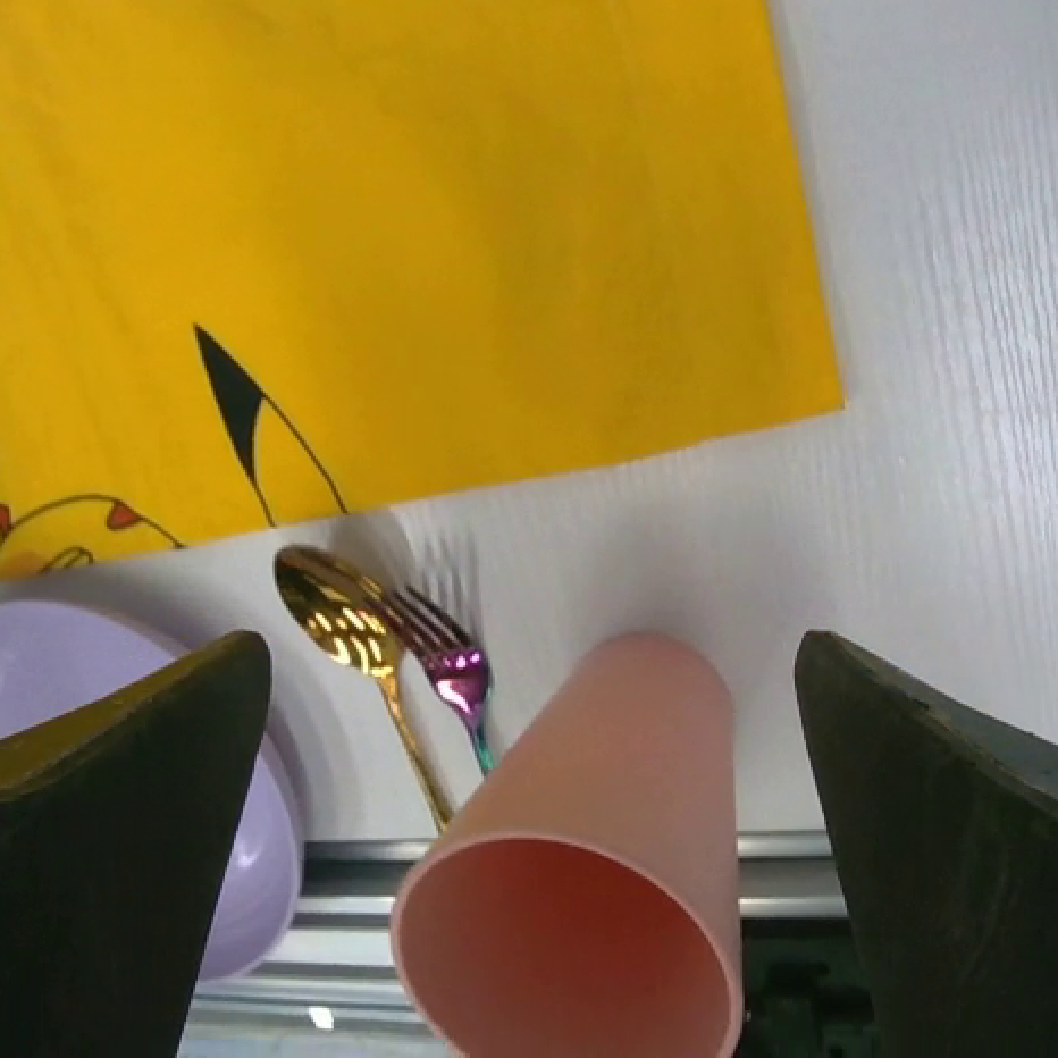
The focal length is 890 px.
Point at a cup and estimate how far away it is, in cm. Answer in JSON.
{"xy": [564, 927], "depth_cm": 25.8}
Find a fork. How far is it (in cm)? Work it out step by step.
Pixel: (448, 650)
Opposite edges: (432, 686), (484, 654)
Size in the image = √((484 - 432)² + (686 - 654)²) = 61 px
Physical size ≈ 2.4 cm
Depth = focal length × physical size / size in the image = 890 × 2.4 / 61 = 35.0 cm
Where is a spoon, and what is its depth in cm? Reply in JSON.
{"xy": [341, 625], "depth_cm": 33.1}
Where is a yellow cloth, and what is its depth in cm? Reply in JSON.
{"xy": [175, 230], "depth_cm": 31.3}
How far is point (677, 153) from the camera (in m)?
0.26
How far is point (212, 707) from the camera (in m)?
0.12
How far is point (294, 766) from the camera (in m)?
0.39
